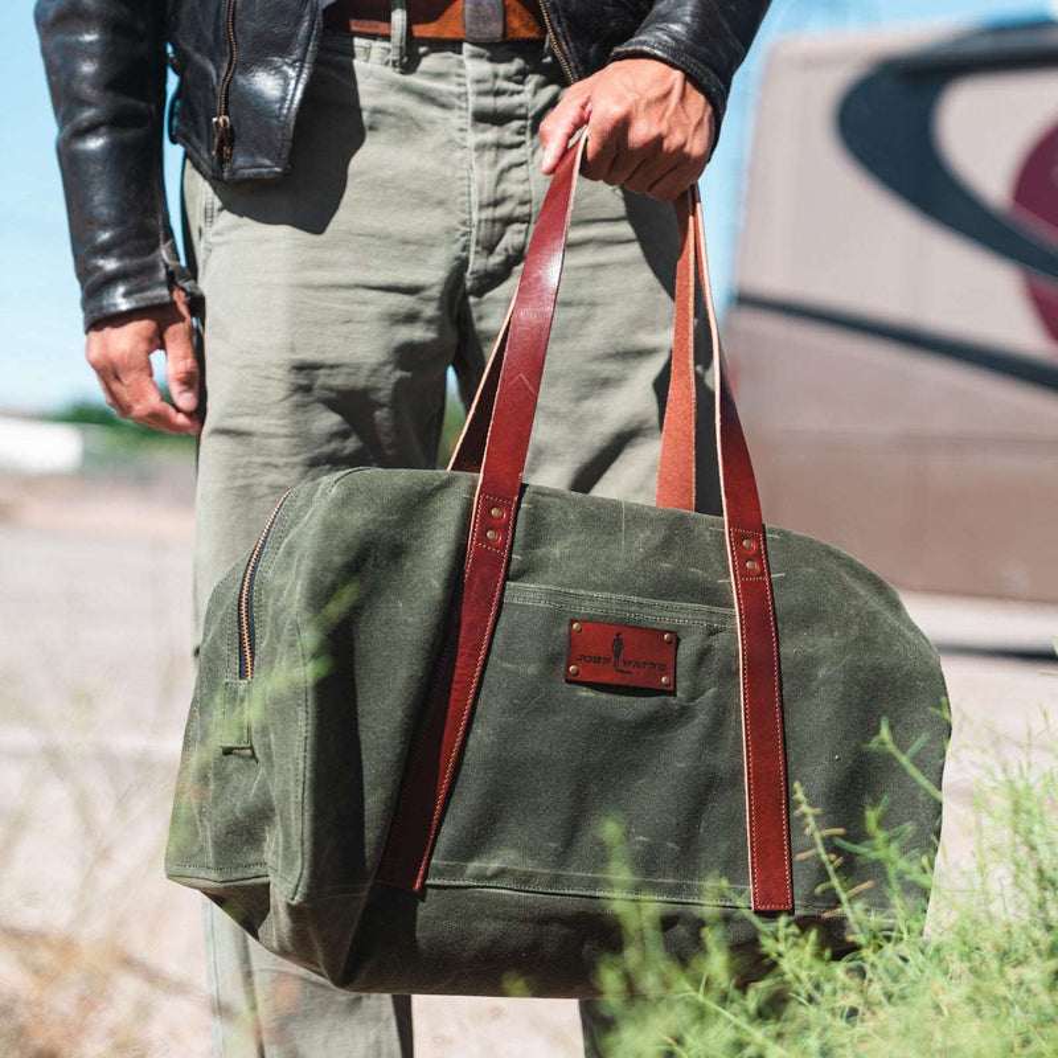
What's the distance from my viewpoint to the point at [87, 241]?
135.4 centimetres

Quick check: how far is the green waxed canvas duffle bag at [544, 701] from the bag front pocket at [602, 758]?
5.3 centimetres

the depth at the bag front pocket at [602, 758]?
120.0 centimetres

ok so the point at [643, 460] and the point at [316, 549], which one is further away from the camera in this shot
the point at [643, 460]

